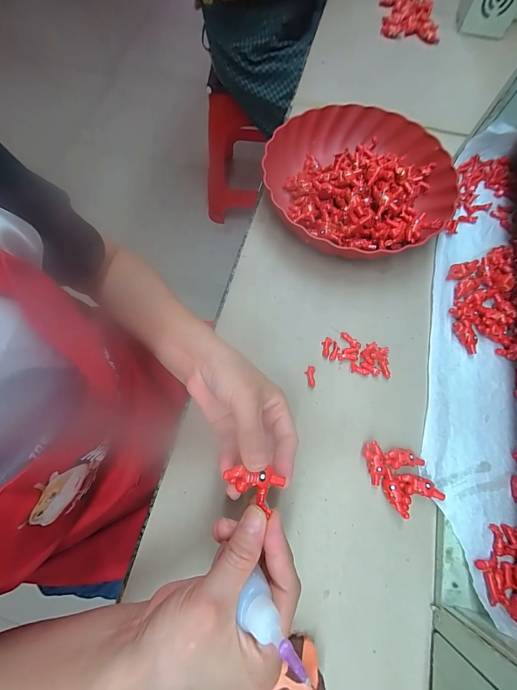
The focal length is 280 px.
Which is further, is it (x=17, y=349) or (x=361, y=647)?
(x=361, y=647)

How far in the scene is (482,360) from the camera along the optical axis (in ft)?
1.019

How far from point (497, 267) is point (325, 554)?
1.218 feet

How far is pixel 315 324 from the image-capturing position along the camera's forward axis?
13.34 inches

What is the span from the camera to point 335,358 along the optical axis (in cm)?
32.2

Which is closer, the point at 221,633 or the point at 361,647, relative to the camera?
the point at 221,633

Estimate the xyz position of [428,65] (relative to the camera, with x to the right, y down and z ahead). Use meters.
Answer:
(0.330, -0.543, 0.543)

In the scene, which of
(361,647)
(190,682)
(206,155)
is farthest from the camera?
(206,155)

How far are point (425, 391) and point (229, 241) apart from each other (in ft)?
3.898

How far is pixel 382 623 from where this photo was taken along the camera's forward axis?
0.246 meters

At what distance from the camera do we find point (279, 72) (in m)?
0.715

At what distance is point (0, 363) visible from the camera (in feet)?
0.552

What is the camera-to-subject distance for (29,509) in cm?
19.6

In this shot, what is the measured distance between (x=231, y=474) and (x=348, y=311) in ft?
0.785

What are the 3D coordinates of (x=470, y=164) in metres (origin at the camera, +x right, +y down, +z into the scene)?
(0.295, -0.251, 0.388)

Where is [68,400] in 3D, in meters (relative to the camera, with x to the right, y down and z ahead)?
(-0.138, 0.040, 0.203)

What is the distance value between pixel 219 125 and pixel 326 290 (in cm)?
95.9

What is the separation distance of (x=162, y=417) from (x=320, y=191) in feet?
1.152

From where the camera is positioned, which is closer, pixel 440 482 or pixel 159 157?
pixel 440 482

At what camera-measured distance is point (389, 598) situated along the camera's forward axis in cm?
25.2

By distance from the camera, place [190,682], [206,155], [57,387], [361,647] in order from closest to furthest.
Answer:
[190,682], [57,387], [361,647], [206,155]

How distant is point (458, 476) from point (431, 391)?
0.085 m

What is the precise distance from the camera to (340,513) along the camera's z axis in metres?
0.273
